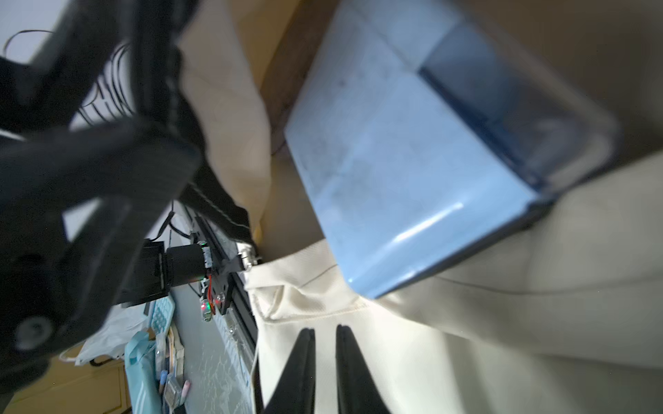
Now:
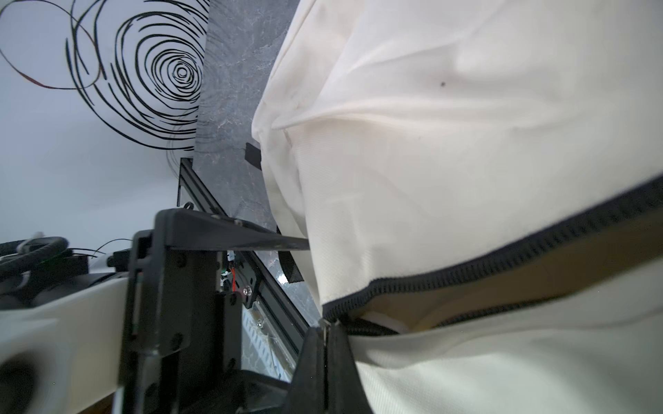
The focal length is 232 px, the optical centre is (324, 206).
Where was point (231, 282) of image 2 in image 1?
[209, 288]
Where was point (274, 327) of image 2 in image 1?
[242, 332]
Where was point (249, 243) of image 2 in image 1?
moved
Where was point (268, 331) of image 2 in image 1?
[237, 338]
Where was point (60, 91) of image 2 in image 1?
hidden
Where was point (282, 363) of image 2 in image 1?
[249, 370]
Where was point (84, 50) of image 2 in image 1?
hidden
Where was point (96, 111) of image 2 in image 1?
hidden
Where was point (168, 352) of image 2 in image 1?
moved
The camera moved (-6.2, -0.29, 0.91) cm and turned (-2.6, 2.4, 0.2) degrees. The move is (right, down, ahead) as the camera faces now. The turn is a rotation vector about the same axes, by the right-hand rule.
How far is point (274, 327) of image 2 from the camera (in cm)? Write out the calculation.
Same point in image 1: (242, 332)
Lens distortion: small, but non-square pixels can throw off triangulation
Depth by eye ≈ 34.1 cm
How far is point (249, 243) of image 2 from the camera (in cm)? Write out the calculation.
Same point in image 1: it moved, so can't triangulate
Depth by eye ≈ 12.3 cm
